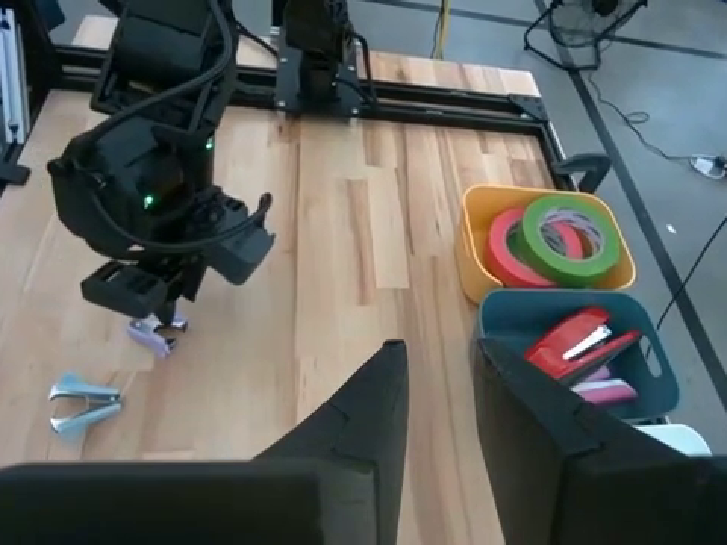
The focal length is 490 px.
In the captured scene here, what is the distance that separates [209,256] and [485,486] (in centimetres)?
34.3

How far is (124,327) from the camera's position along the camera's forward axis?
521 mm

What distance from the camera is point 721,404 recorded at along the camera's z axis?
1529 millimetres

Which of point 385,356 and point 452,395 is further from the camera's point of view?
point 452,395

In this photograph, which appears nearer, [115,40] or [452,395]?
[115,40]

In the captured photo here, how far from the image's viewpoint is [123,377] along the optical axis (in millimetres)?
491

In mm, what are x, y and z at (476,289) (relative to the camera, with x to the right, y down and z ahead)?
(132, 20, 564)

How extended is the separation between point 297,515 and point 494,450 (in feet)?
0.21

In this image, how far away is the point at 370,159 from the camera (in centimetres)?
71.3

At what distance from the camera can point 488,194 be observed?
60.3cm

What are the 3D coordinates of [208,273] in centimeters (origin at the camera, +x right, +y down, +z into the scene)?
(-17.4, 0.1, 56.9)

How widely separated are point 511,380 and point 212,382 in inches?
18.24

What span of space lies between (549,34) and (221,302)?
290.0 centimetres

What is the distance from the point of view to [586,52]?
2704 mm

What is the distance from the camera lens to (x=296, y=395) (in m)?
0.50

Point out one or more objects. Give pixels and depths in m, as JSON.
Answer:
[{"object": "red stapler", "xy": [583, 341], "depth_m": 0.505}]

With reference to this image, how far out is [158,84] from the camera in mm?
350

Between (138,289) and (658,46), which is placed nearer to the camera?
(138,289)
